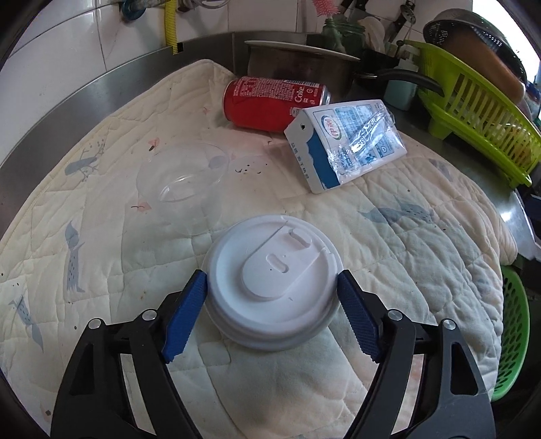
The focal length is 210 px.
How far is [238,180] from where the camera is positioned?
7.25 inches

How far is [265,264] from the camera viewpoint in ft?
0.383

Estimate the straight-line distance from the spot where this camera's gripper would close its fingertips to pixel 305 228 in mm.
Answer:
36

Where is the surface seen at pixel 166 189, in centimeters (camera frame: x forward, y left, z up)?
(17.6, 9.9, 2.7)

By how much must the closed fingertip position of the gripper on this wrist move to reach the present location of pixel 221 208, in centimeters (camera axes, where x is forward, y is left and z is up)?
(3.4, 4.1, 4.3)

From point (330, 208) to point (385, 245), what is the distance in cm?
5.5

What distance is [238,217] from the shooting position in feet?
0.523

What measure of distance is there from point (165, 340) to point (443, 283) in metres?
0.192

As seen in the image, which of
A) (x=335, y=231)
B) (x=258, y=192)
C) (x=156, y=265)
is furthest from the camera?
(x=258, y=192)

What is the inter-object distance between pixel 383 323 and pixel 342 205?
0.377 ft

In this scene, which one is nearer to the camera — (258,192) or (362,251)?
(362,251)

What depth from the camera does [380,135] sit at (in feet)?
0.520

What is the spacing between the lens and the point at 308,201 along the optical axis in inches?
6.72

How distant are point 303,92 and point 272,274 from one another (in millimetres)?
167

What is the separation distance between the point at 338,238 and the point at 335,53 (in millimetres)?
226

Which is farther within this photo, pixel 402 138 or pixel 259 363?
pixel 402 138

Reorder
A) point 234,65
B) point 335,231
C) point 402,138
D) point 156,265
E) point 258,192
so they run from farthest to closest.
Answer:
point 234,65, point 402,138, point 258,192, point 335,231, point 156,265

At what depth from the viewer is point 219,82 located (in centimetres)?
31.6

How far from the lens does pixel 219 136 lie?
0.228 m

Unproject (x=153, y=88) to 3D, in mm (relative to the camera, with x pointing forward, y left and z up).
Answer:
(218, 170, 184)

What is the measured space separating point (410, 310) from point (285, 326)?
0.094 meters

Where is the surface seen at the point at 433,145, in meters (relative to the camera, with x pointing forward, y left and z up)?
(0.275, -0.292, 0.133)

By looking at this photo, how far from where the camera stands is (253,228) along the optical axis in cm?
13.1

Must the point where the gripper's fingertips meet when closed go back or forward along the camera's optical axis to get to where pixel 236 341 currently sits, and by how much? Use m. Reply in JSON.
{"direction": "back", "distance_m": 0.030}

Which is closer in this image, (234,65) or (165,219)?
(165,219)

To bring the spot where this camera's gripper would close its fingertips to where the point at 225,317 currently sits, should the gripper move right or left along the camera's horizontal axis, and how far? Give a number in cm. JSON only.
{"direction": "left", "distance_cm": 2.5}

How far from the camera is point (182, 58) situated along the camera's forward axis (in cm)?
24.2
